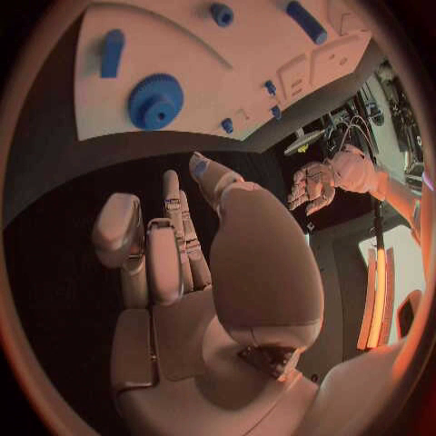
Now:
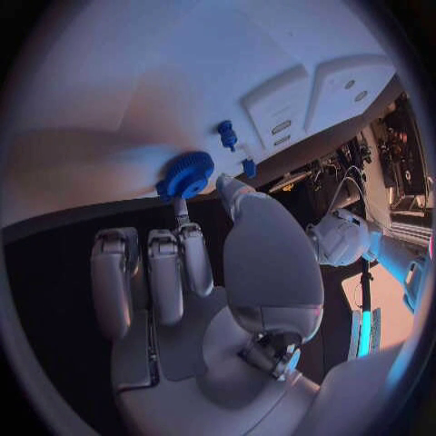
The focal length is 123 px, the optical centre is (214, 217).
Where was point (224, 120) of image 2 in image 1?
[268, 80]
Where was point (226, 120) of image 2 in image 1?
[269, 80]
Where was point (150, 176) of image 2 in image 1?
[224, 111]
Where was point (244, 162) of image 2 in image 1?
[273, 108]
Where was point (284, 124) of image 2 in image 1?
[298, 81]
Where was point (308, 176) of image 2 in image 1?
[322, 135]
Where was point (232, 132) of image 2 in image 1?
[273, 85]
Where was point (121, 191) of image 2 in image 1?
[203, 121]
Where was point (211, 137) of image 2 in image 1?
[262, 89]
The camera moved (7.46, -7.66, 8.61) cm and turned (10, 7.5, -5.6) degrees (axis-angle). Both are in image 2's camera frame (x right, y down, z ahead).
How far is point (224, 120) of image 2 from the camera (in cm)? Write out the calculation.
Same point in image 1: (268, 80)
Lens distortion: too large to triangulate
Depth ≈ 9.0 cm
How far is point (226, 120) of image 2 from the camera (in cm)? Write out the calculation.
Same point in image 1: (269, 80)
Lens distortion: too large to triangulate
Depth ≈ 9.1 cm
